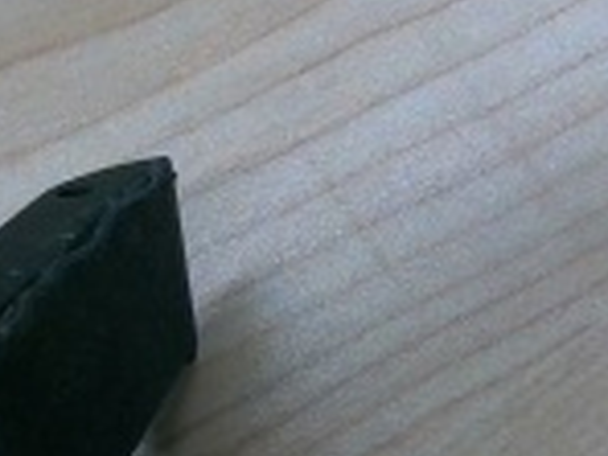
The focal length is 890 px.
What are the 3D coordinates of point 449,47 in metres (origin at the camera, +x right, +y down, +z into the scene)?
(0.020, -0.024, 0.118)

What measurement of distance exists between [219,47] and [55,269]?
0.055 metres

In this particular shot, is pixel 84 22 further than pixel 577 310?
Yes

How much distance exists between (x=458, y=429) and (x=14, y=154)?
0.066 m

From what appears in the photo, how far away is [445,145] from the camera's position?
11.2 centimetres

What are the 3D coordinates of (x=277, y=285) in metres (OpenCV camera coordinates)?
(-0.003, 0.007, 0.109)

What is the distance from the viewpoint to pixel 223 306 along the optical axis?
0.359 feet

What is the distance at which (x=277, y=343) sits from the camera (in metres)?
0.106

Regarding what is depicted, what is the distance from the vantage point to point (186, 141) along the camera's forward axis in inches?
4.69

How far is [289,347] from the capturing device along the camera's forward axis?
106 millimetres

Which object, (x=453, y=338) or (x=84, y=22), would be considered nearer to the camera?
(x=453, y=338)

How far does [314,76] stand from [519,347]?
0.045 meters

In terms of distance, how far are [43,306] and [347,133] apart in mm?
51

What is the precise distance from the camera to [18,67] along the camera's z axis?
0.420ft

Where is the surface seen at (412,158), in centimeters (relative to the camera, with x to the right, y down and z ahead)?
(1.4, -0.9, 11.2)

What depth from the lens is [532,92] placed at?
11.3 cm

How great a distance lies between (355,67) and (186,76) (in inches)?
0.87

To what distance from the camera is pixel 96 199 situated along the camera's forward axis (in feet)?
0.294

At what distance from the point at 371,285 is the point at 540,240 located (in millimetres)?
21

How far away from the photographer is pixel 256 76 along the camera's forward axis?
121 millimetres
